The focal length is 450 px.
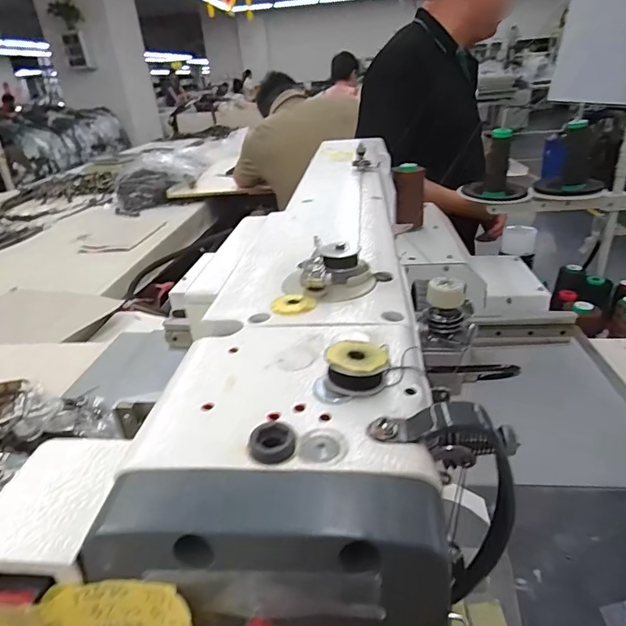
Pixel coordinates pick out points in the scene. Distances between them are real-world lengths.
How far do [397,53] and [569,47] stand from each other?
0.362m

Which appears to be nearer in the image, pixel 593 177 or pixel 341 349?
pixel 341 349

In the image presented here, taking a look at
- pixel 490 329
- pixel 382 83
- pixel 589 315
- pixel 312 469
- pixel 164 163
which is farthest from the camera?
pixel 164 163

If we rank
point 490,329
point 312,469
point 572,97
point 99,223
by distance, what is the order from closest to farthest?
1. point 312,469
2. point 490,329
3. point 572,97
4. point 99,223

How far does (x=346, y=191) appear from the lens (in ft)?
1.769

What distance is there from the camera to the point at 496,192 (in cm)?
79.9

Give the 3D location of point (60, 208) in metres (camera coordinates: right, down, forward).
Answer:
(-1.080, -0.445, 1.916)

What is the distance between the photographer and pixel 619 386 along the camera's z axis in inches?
21.31

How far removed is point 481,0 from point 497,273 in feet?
2.270

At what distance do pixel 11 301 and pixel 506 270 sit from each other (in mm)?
1140

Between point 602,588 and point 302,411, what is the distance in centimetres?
32.7

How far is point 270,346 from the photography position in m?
0.208

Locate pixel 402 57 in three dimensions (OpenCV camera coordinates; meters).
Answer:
(0.202, -0.580, 1.016)

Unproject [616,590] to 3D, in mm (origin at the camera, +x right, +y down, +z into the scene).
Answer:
(226, 207, 334)

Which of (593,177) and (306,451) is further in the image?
(593,177)

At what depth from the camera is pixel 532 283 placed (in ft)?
2.315

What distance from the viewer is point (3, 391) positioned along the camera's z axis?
0.508 metres

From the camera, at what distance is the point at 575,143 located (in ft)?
2.545

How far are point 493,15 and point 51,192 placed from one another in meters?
1.989

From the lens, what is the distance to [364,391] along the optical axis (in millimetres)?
174

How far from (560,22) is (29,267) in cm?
146.1

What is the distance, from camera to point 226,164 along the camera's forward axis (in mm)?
2175

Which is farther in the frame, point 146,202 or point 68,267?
point 146,202
